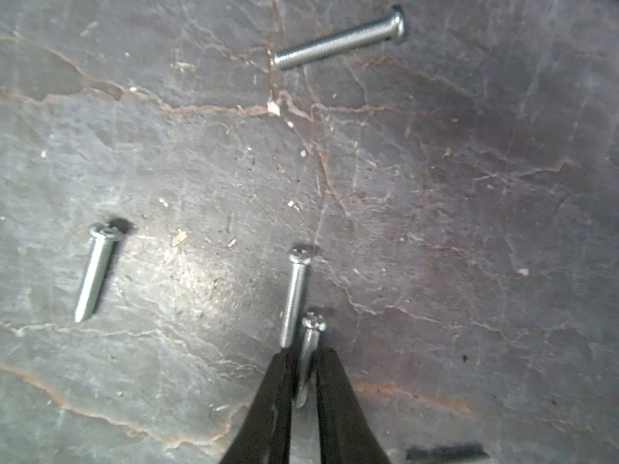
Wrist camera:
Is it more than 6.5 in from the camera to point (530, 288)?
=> no
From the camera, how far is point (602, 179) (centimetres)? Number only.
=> 10.2
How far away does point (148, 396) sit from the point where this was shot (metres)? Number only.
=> 0.101
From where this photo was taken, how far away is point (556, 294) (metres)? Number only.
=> 0.106
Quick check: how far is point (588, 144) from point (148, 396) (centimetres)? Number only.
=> 19.2
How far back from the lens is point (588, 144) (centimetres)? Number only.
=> 10.0
